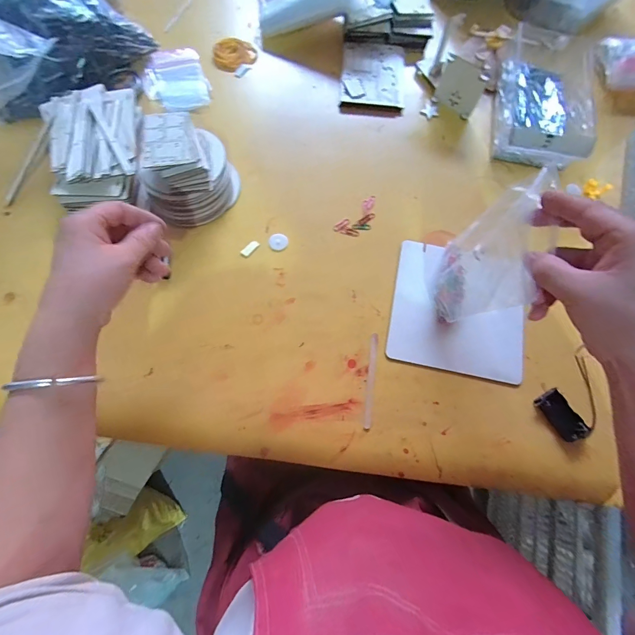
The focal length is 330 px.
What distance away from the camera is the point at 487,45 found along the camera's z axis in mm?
576

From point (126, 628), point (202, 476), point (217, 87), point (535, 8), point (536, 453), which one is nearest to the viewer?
point (126, 628)

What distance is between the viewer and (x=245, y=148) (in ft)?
1.732

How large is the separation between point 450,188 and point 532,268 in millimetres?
302

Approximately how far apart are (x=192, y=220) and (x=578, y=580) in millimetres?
797

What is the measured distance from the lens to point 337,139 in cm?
53.2

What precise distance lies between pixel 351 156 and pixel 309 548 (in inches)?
20.49

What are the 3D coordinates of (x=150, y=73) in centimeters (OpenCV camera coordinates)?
(-29.7, -43.6, 58.3)

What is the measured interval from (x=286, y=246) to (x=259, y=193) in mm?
105

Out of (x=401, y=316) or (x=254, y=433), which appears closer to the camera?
(x=254, y=433)

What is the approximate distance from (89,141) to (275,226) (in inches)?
11.66

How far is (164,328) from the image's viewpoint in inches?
17.39

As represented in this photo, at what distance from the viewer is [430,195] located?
522 mm

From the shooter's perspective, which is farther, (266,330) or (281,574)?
(266,330)

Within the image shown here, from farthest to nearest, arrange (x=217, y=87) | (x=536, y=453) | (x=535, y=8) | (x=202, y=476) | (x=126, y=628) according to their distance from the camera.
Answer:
(x=202, y=476) → (x=535, y=8) → (x=217, y=87) → (x=536, y=453) → (x=126, y=628)

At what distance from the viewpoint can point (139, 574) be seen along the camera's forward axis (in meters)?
0.883

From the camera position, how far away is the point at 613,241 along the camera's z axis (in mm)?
244

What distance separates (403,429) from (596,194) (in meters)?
0.493

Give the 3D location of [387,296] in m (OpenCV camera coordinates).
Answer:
(0.100, -0.030, 0.463)

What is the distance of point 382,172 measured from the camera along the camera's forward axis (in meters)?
0.526

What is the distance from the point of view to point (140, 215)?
0.341m

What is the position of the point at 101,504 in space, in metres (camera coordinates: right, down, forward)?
(-0.486, 0.422, 0.737)
